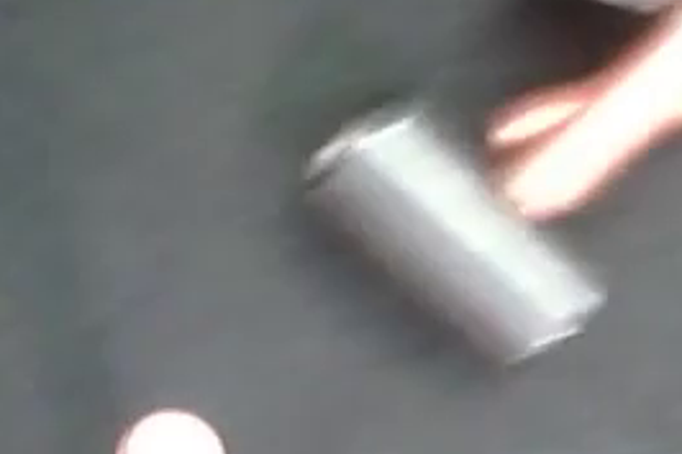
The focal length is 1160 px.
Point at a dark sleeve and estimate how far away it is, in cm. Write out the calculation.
Pixel: (442, 237)
Endpoints: (342, 130), (552, 344)
Size in pixels = √((552 - 342)² + (344 - 130)²) = 300 px
True size ≈ 4.2 cm
Distance from the camera = focal length × true size / size in pixels = 1160 × 4.2 / 300 = 16.2 cm
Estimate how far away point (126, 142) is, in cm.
17.2
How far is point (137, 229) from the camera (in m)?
0.177
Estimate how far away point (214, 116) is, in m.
0.170
